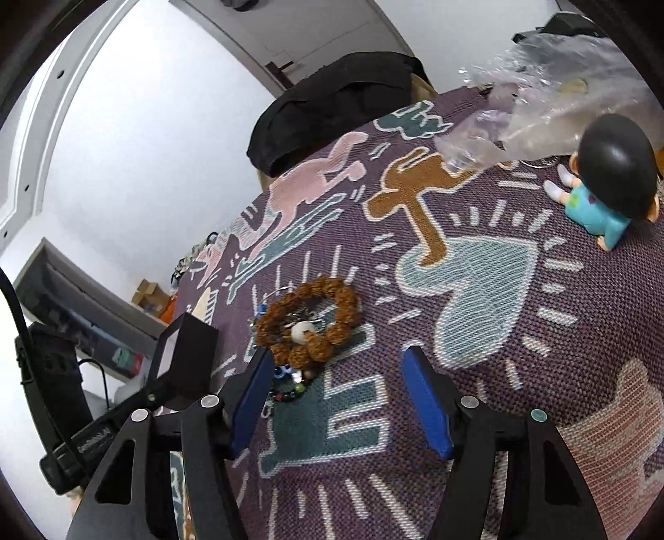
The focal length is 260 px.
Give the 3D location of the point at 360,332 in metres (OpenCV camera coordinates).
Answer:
(0.019, 0.036, 0.197)

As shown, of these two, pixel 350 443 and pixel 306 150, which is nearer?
pixel 350 443

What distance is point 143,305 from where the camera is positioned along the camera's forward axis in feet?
7.069

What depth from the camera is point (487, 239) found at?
16.9 cm

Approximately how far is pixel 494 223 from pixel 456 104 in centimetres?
26.8

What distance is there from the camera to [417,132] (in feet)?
1.046

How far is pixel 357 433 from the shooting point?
0.150 m

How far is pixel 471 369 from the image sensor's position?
0.429 ft

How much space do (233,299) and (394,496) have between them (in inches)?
13.19

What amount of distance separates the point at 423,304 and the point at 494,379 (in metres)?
0.076

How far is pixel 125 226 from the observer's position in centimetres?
165.0

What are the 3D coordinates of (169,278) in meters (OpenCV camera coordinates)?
(-1.647, -0.071, 2.153)

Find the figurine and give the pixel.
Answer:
[610, 182]

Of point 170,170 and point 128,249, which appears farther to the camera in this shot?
point 128,249

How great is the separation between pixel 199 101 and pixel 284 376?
1769mm

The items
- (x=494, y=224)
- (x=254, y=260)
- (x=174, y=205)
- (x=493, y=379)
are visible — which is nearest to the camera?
(x=493, y=379)

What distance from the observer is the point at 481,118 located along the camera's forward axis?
20.0cm

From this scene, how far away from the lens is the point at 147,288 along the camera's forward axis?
209.8 centimetres
